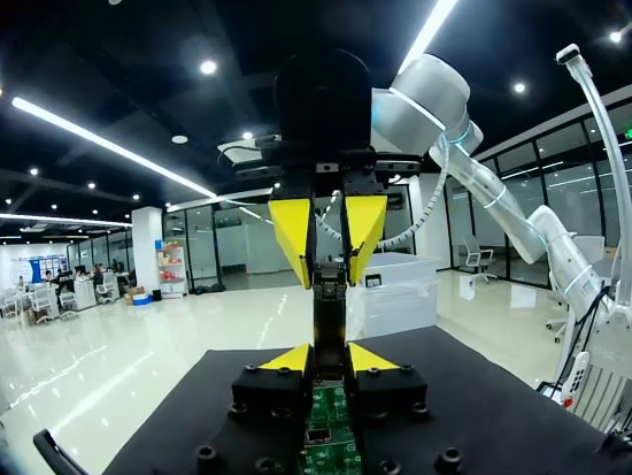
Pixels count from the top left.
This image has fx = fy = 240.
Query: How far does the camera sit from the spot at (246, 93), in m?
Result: roughly 2.244 m
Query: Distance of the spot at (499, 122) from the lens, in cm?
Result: roughly 260.2 cm
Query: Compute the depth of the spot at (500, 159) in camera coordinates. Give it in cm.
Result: roughly 334.9 cm
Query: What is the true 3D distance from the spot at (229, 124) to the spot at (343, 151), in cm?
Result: roughly 323.4 cm
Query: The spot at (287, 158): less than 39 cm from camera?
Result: yes
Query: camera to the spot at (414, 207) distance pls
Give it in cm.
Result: roughly 536.3 cm
